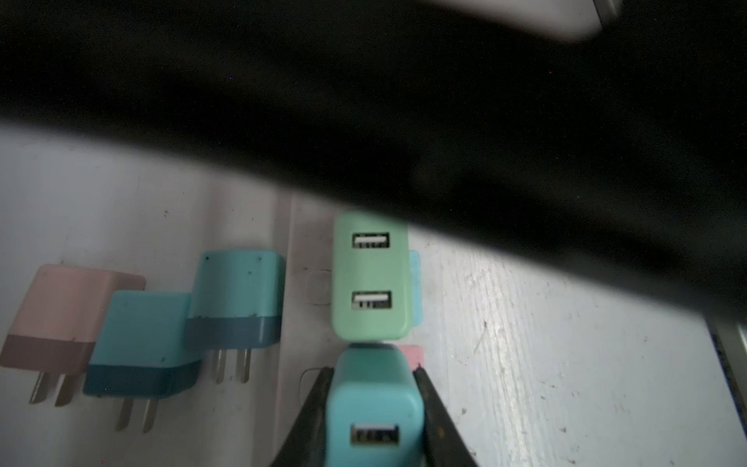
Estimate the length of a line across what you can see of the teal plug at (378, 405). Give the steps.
Actual size ≈ 2.6 cm
Endpoints: (326, 405), (423, 405)
Size in pixels = 423 − 326 = 97 px
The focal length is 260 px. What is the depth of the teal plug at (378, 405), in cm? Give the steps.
Depth = focal length × actual size / size in pixels = 260 × 2.6 / 97 = 7.0 cm
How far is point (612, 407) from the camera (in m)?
0.14
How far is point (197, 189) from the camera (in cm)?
17.0
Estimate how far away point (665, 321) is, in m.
0.16
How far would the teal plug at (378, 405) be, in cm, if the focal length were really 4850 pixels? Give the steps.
Depth = focal length × actual size / size in pixels = 4850 × 2.6 / 97 = 130.0 cm
